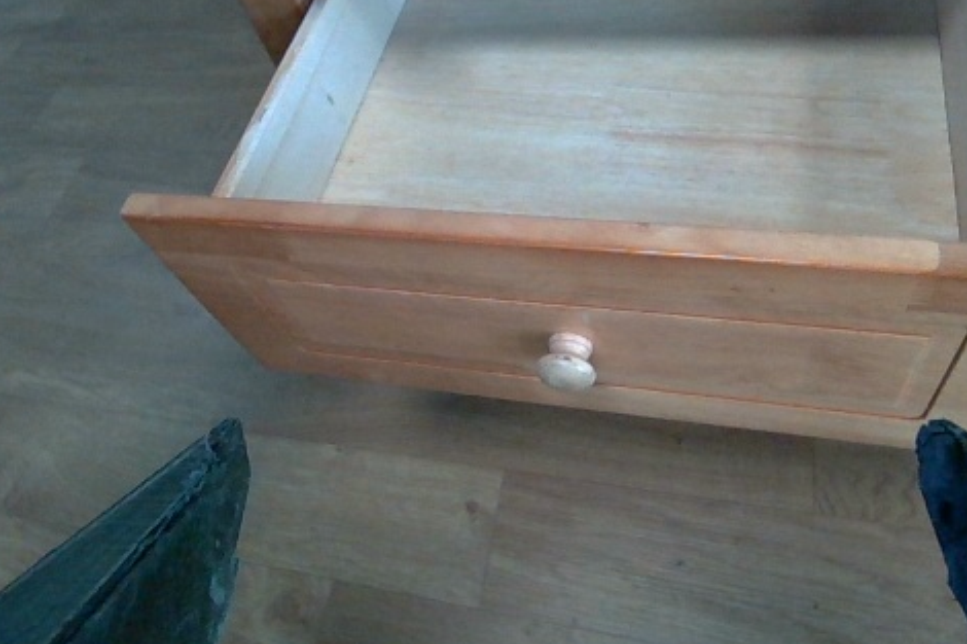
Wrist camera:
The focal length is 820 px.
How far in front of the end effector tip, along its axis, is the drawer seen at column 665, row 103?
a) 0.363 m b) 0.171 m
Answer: a) 0.363 m
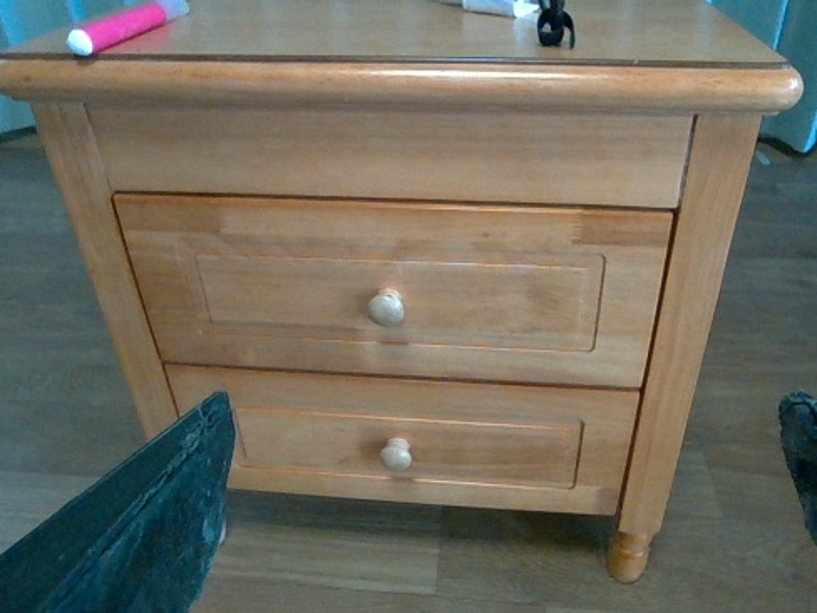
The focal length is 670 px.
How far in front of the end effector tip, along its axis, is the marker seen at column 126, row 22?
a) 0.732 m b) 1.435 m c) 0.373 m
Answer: c) 0.373 m
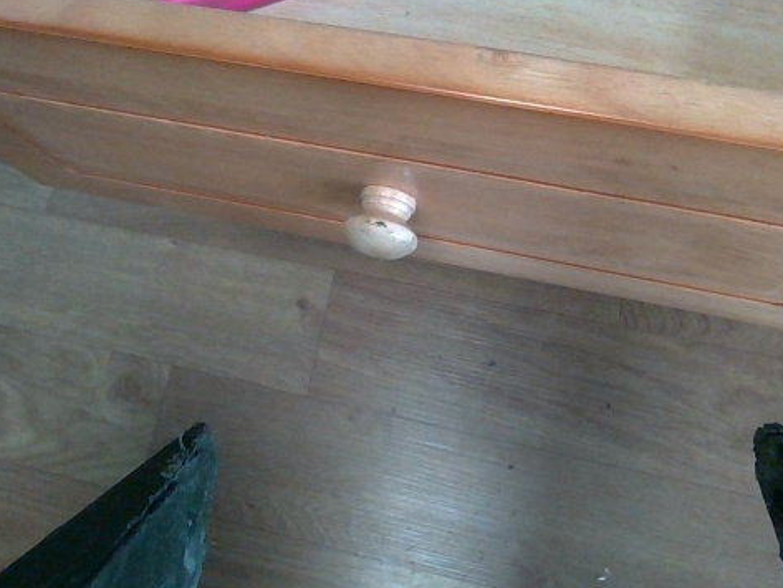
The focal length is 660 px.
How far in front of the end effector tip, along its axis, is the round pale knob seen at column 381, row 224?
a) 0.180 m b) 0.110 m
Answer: b) 0.110 m
